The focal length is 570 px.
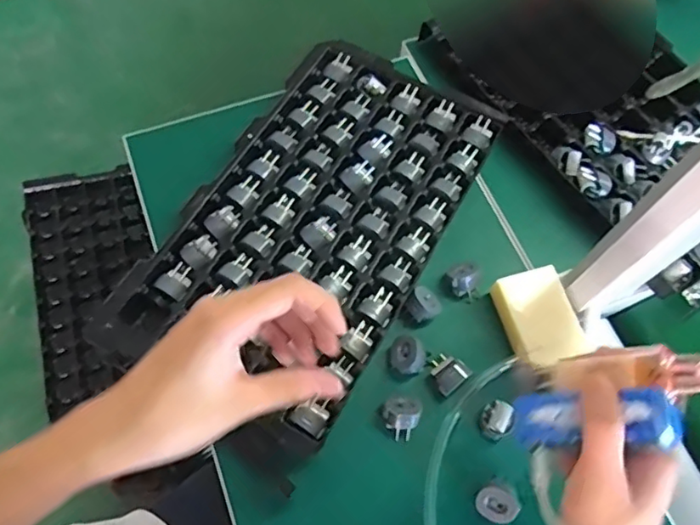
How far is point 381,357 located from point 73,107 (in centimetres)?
149.5

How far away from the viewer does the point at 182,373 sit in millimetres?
277

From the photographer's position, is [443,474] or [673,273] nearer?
[443,474]

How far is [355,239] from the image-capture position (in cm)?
47.6

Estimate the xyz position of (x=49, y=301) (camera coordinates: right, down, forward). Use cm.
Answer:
(-40.0, 5.2, 75.5)

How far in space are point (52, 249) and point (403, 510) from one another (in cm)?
61.3

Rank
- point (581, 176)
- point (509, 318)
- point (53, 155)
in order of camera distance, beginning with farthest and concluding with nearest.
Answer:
point (53, 155) → point (581, 176) → point (509, 318)

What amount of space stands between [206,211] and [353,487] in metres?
0.25

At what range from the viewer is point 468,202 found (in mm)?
510

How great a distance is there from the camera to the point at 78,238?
80.2 centimetres

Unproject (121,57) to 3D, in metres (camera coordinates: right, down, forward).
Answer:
(-0.638, -0.574, 1.586)

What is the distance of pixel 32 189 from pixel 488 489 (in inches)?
28.45

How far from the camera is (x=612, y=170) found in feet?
1.68

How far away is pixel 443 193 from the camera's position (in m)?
0.50

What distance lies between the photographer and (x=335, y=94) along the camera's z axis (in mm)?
540

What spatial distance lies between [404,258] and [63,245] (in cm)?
54.3

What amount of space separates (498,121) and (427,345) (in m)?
0.22

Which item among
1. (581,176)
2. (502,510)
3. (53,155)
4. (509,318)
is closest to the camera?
(502,510)

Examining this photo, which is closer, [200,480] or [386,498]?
[386,498]

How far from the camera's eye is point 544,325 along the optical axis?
0.45 m

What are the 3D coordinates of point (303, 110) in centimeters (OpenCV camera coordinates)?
(-4.3, -14.2, 52.9)

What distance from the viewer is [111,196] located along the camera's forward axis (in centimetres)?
81.0

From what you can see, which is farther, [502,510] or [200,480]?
[200,480]
